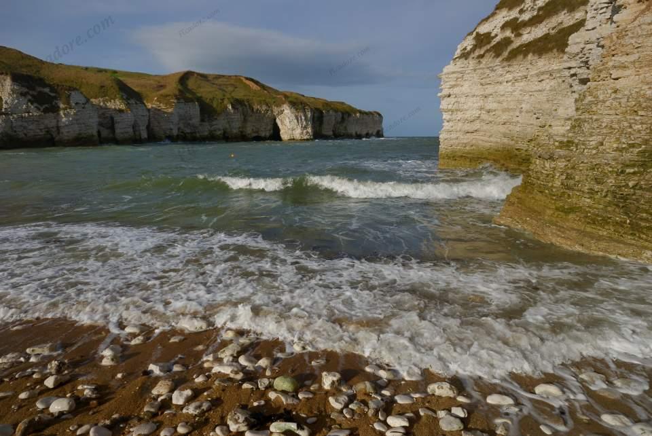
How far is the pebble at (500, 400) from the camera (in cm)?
335.2
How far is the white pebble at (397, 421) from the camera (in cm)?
304.7
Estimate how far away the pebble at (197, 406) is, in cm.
321.5
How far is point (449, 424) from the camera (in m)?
3.04
